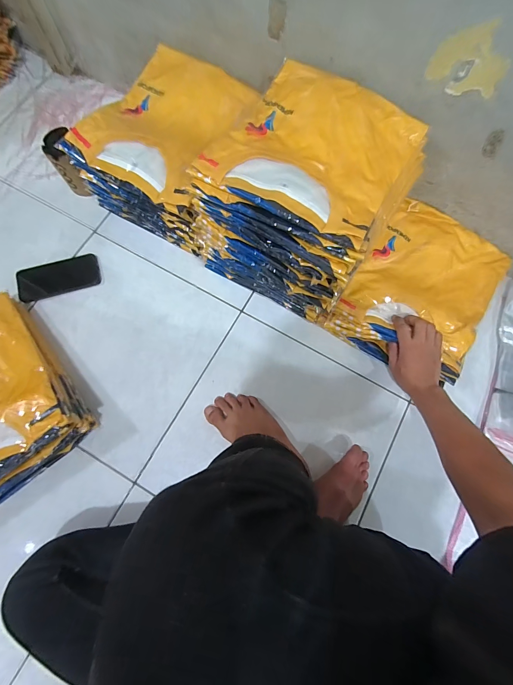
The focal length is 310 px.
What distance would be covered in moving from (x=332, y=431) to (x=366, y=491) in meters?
0.13

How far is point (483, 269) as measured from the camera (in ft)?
2.14

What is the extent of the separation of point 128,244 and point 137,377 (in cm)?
31.2

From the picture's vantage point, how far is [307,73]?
0.54 metres

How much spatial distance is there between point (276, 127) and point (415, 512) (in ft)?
2.45

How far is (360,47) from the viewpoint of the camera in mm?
485

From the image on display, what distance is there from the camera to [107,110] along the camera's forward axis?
0.61 meters

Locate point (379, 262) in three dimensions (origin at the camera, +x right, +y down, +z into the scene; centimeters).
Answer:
(25.6, -16.6, 64.0)

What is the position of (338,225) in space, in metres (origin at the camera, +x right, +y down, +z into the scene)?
(0.114, -0.162, 0.430)

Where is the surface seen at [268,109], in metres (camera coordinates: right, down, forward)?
(0.021, -0.406, 0.537)

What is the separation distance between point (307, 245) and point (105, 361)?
47.7 cm

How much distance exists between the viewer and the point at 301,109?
52.7cm

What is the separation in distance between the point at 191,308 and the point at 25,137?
2.136 ft

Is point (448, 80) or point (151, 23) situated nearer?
point (448, 80)

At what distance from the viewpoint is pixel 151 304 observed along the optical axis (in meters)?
0.69

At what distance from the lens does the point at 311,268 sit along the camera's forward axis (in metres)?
0.48

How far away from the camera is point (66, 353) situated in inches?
24.77

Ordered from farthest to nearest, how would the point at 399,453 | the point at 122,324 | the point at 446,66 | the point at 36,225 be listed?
the point at 36,225
the point at 122,324
the point at 399,453
the point at 446,66

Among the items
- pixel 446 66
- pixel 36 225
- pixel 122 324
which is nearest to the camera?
pixel 446 66

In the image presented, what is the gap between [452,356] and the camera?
0.60 m

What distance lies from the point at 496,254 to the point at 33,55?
1281 millimetres

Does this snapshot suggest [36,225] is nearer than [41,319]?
No

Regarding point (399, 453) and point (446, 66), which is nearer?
point (446, 66)
